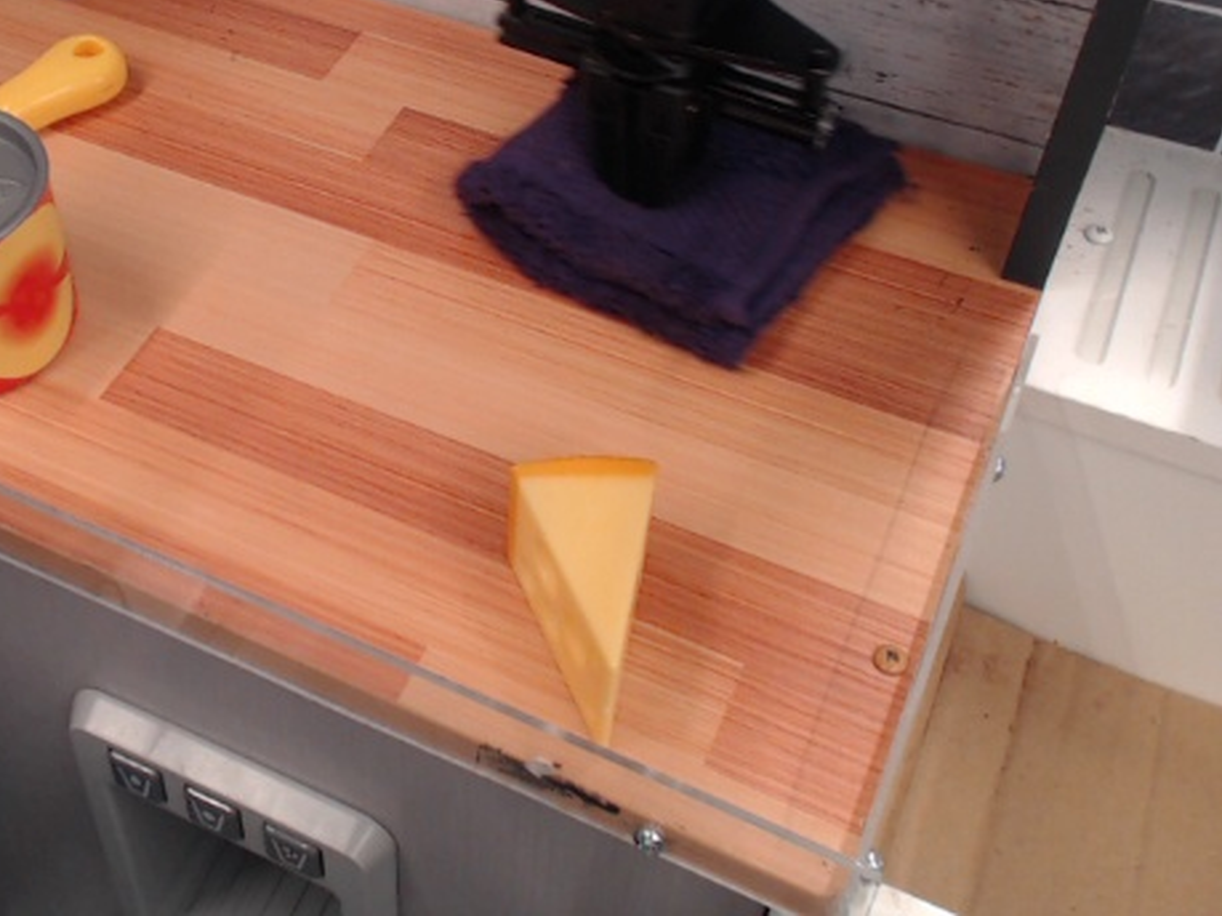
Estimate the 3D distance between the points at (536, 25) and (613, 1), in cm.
4.1
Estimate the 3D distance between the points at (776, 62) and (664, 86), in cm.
4.1
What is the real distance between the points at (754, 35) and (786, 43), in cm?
0.9
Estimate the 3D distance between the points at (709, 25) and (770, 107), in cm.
2.8
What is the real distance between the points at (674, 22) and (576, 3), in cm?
3.3
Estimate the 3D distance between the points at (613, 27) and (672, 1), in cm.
2.2
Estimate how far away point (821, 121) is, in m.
0.441
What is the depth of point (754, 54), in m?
0.432
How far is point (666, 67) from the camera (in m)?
0.460
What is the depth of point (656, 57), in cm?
46.3
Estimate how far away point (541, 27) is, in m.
0.478
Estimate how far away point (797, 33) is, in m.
0.436
